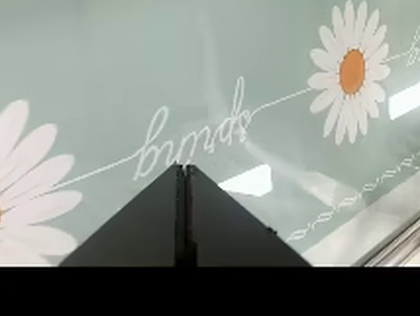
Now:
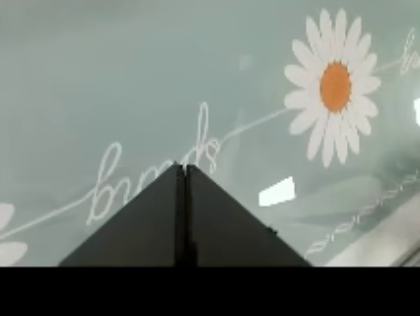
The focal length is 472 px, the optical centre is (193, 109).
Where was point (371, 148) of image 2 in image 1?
[377, 130]
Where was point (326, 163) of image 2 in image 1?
[338, 141]
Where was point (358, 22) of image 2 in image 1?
[376, 14]
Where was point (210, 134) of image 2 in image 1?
[244, 106]
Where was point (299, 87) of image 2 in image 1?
[321, 69]
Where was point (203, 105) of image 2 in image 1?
[239, 79]
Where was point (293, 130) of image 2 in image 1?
[313, 109]
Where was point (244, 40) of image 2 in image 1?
[278, 21]
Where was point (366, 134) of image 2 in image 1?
[374, 117]
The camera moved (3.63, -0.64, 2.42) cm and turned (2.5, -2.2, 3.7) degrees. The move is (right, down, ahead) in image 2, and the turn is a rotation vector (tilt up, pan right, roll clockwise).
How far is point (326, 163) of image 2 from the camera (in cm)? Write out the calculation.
Match in image 1: (338, 141)
Lens distortion: small
Without the rotation = (338, 141) rotated by (-2.5, 2.2, -3.7) degrees = (361, 152)
Parallax in x = 361 - 326 = 35 px
Pixels from centre = 361 - 193 = 168 px
Depth = (focal length * move right - pixels from centre * move ahead) / parallax = (472 * 3.63 - 168 * 2.42) / 35 = (1713.36 - 406.56) / 35 = 1306.8 / 35 = 37.3 cm
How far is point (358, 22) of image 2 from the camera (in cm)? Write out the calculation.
Match in image 1: (376, 14)
Lens distortion: small
Without the rotation = (376, 14) rotated by (-2.5, 2.2, -3.7) degrees = (390, 22)
Parallax in x = 390 - 358 = 32 px
Pixels from centre = 390 - 193 = 197 px
Depth = (focal length * move right - pixels from centre * move ahead) / parallax = (472 * 3.63 - 197 * 2.42) / 32 = (1713.36 - 476.74) / 32 = 1236.62 / 32 = 38.6 cm
